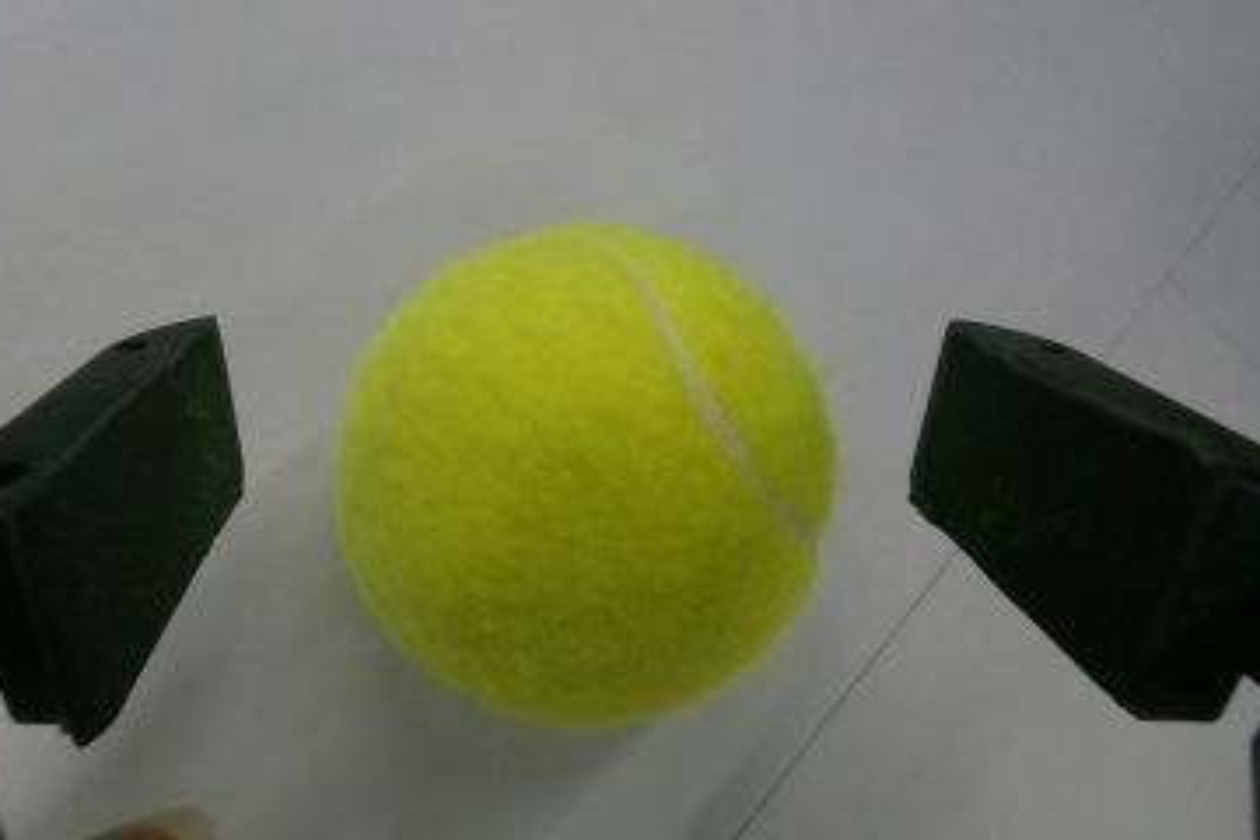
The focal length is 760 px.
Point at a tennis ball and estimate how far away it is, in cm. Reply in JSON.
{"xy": [586, 470], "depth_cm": 7.4}
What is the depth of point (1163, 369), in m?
0.176
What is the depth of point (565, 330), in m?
0.078
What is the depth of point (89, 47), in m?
0.139
